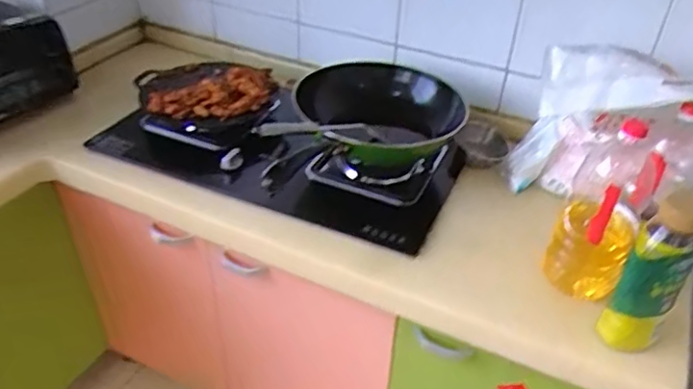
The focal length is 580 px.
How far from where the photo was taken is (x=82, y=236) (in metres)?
1.31

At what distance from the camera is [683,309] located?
2.937ft

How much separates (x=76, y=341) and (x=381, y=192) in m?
0.81

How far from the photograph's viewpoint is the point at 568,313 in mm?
956

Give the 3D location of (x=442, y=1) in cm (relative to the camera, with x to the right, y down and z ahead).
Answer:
(19.6, -39.5, 119.0)

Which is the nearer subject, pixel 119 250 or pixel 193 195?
pixel 193 195

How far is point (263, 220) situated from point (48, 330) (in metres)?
0.67

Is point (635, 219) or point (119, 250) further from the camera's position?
point (119, 250)

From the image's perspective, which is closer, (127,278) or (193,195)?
(193,195)

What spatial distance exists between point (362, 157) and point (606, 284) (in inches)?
17.65

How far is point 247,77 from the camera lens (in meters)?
1.24

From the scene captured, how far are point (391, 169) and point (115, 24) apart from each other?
3.527 feet

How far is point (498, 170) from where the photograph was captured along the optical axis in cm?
116.2

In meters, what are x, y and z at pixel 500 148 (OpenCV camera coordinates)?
(0.327, -0.097, 1.233)

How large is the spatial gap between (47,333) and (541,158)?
3.782 ft

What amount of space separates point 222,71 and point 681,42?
0.91 meters

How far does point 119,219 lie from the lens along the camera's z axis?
3.954 feet

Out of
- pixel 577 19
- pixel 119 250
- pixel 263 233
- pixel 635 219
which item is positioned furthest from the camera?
pixel 119 250

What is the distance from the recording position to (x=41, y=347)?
1.33m

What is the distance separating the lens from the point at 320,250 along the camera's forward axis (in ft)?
3.37

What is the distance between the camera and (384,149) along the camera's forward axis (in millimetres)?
1015

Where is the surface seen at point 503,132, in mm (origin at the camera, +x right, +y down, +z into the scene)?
(349, -138, 1290)

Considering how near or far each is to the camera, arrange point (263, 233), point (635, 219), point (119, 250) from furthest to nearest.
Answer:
point (119, 250)
point (263, 233)
point (635, 219)
